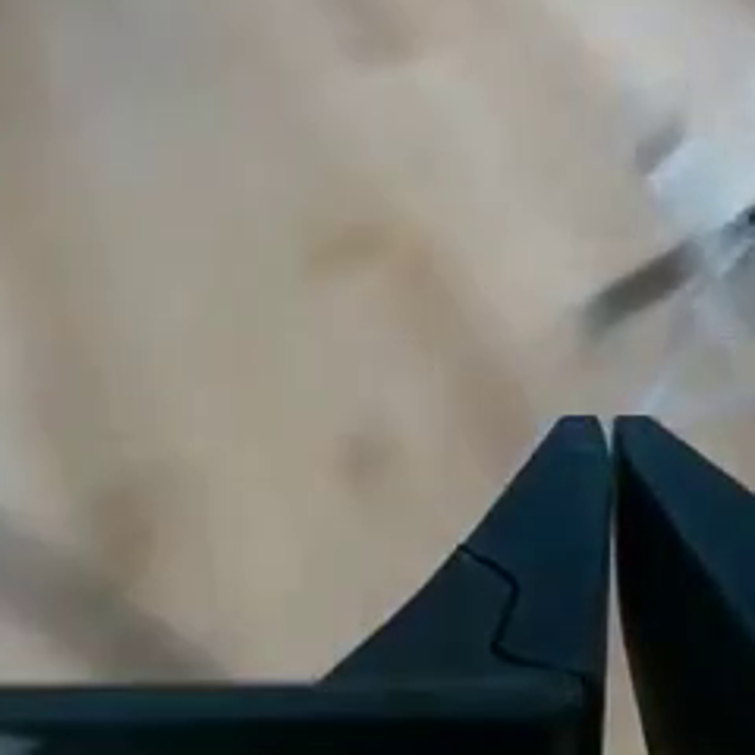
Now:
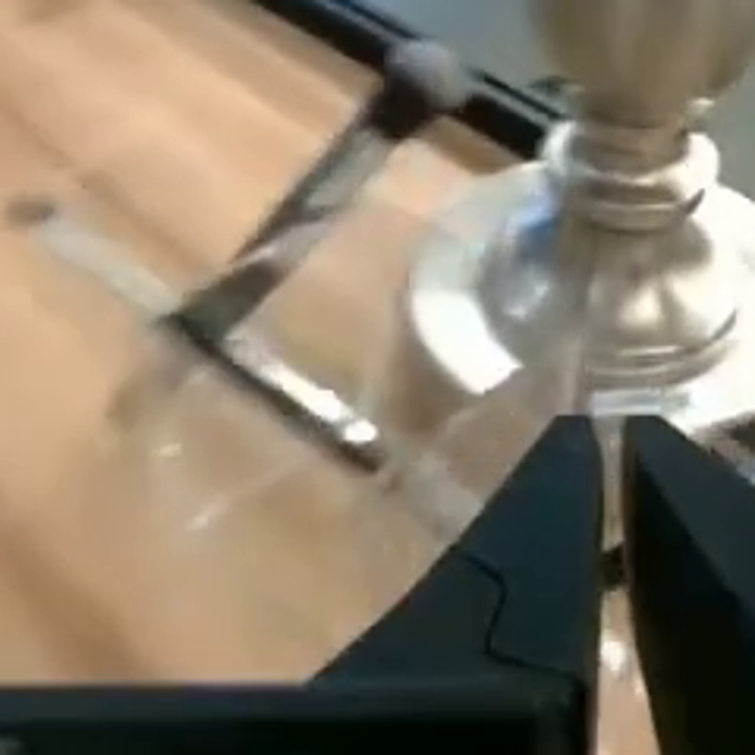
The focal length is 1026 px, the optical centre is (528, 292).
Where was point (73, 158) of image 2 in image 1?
[550, 42]
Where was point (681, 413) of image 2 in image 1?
out of view
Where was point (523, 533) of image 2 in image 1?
on the gripper
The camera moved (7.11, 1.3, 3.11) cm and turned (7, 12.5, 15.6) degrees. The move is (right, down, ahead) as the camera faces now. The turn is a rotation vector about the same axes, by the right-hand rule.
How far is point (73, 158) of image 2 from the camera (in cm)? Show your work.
Same point in image 1: (550, 42)
Lens distortion: small
Corrected for the turn = (550, 42) rotated by (-7, -12.5, -15.6) degrees = (276, 200)
Parallax in x = 276 - 73 = 203 px
Pixels from centre = 276 - 528 = -252 px
Depth = (focal length * move right - pixels from centre * move ahead) / parallax = (1026 * 7.11 - (-252) * 3.11) / 203 = (7294.86 - (-783.72)) / 203 = 8078.58 / 203 = 39.8 cm
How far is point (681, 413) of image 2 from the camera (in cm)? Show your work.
Same point in image 1: out of view, so can't triangulate
Estimated depth ~ 27.3 cm
